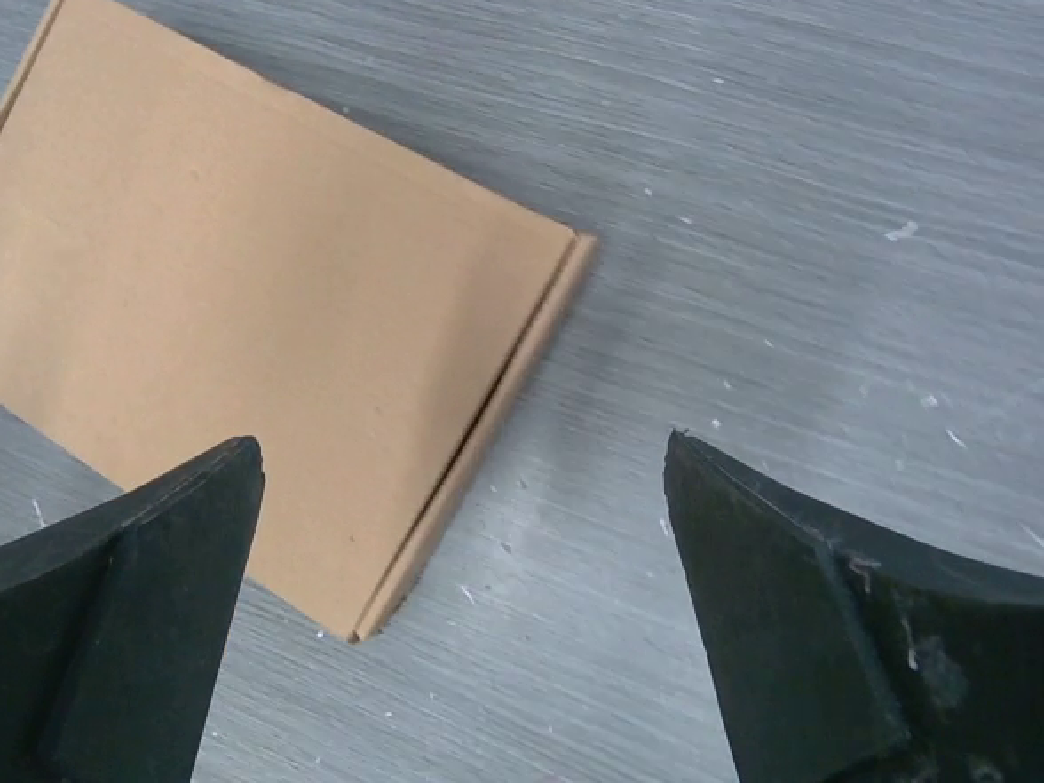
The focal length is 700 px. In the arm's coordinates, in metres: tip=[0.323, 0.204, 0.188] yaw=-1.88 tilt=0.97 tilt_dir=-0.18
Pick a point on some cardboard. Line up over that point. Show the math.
Cardboard: at (181, 260)
Going straight down, the gripper lands at: (532, 436)
Error right in the picture: about -0.138 m
Error up in the picture: about 0.073 m
Picture right, in the arm's axes = (cos(yaw), sin(yaw)) = (cos(-1.88), sin(-1.88)) = (-0.304, -0.953)
Picture up, in the arm's axes = (-sin(yaw), cos(yaw)) = (0.953, -0.304)
Move = error right * picture right + error up * picture up = -0.138 * (-0.304, -0.953) + 0.073 * (0.953, -0.304) = (0.112, 0.109) m
New position = tip + move = (0.323, 0.204) + (0.112, 0.109) = (0.435, 0.313) m
Length of the move = sqrt(0.112^2 + 0.109^2) = 0.156 m
Lined up before the move (within 0.02 m)? 0.156 >= 0.02, so no
